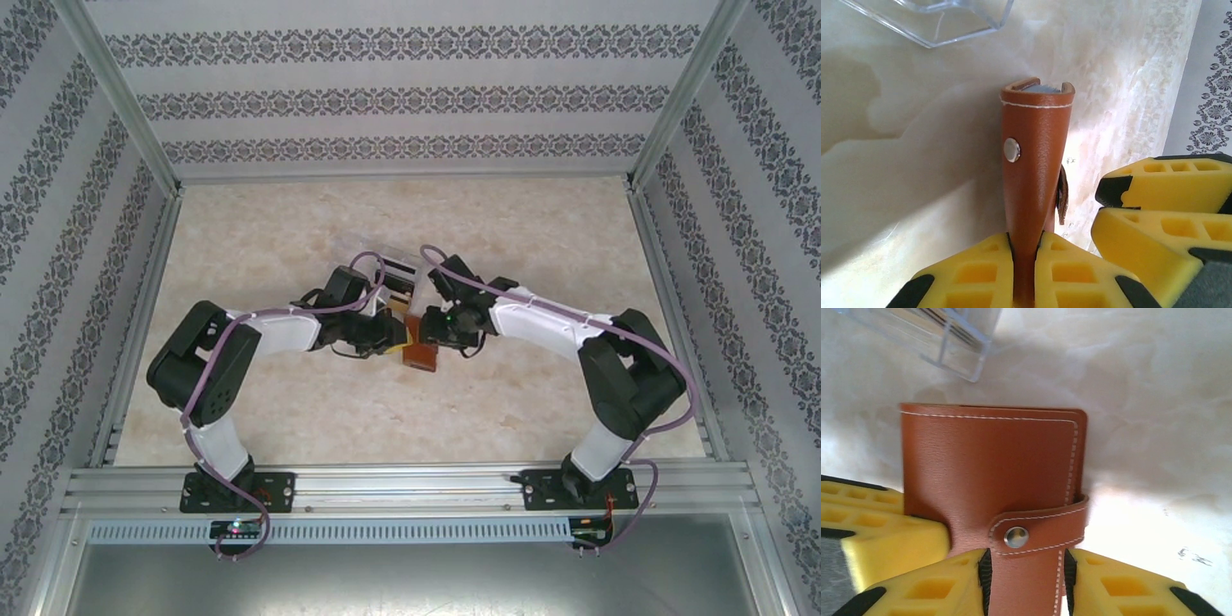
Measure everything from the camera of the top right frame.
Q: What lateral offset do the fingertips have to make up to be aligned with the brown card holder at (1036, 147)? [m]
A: Right 0.003 meters
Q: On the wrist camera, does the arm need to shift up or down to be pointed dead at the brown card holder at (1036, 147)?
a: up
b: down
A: a
